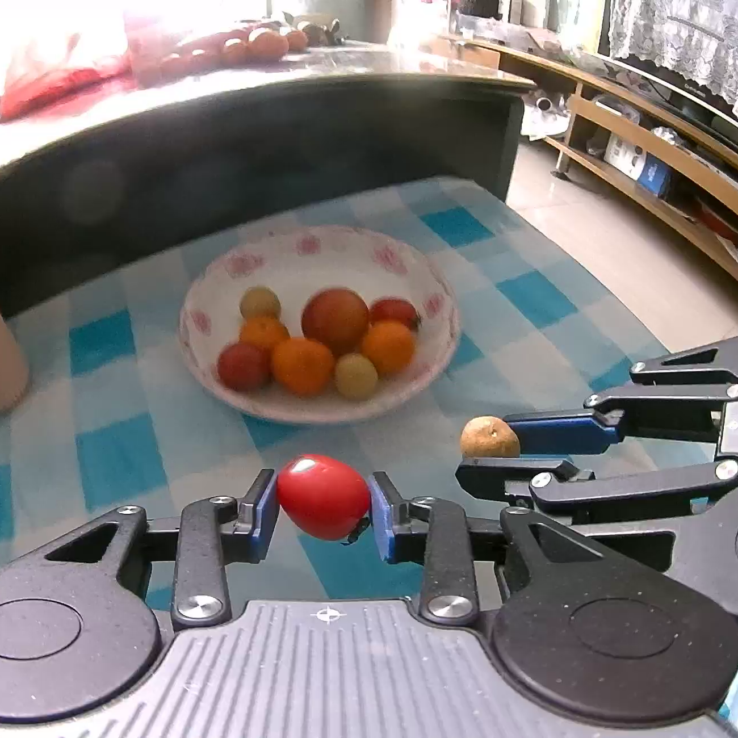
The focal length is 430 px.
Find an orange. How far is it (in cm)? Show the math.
Location: (301, 362)
Opposite edges: (273, 351), (329, 379)
Span in the image = √((329 - 273)² + (379 - 351)²) = 63 px
Actual span ≈ 3.6 cm
Depth = focal length × actual span / span in the image = 430 × 3.6 / 63 = 24.6 cm
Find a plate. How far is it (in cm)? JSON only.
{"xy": [305, 262], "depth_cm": 32.7}
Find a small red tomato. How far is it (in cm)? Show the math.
Location: (323, 495)
Opposite edges: (290, 462), (355, 527)
Span in the image = √((355 - 290)² + (527 - 462)²) = 92 px
Actual span ≈ 3.1 cm
Depth = focal length × actual span / span in the image = 430 × 3.1 / 92 = 14.5 cm
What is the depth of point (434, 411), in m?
0.259
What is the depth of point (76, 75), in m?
0.470
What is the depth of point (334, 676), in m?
0.044
